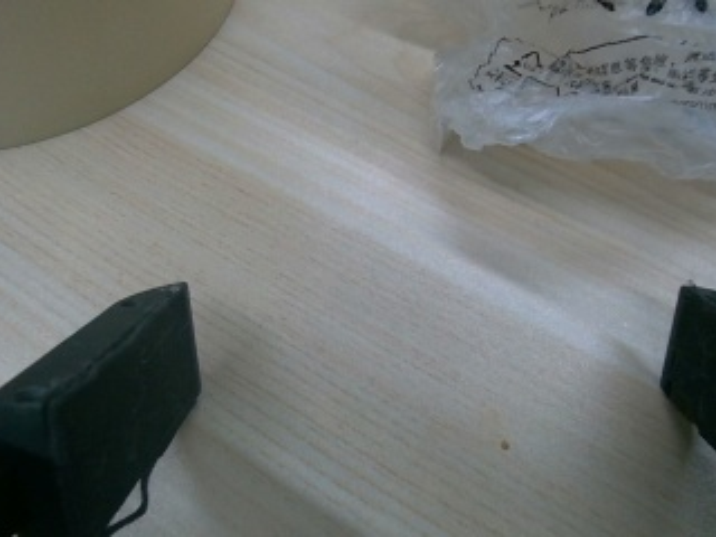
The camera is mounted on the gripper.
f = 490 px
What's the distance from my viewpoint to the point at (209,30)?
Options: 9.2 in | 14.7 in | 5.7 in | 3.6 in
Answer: 5.7 in
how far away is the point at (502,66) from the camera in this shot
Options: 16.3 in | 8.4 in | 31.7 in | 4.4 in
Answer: 4.4 in
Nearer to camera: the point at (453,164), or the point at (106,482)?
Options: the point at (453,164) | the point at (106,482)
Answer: the point at (106,482)
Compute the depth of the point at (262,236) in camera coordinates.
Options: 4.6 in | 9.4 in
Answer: 4.6 in
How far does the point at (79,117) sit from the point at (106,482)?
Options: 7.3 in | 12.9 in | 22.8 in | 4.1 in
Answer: 4.1 in
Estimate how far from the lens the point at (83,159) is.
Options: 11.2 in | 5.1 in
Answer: 5.1 in
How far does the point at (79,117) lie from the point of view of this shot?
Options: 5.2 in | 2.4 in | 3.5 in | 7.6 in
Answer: 5.2 in
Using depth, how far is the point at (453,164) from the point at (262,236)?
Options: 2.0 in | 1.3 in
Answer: 2.0 in
